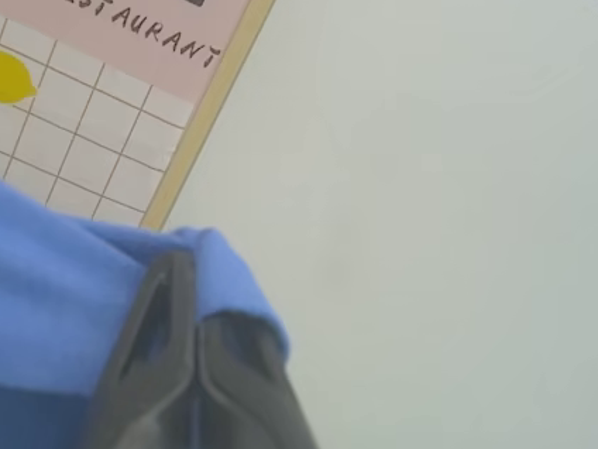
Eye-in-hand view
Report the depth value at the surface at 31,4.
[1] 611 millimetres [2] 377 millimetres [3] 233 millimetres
1
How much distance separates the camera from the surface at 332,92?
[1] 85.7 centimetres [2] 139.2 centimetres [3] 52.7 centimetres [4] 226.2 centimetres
1
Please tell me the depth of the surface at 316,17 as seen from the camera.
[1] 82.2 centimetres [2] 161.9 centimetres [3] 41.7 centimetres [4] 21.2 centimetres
1
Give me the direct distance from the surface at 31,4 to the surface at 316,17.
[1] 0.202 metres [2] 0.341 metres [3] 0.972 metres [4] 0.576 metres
2
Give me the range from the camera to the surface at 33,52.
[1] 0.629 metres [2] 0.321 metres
1
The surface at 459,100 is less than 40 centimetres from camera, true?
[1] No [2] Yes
1
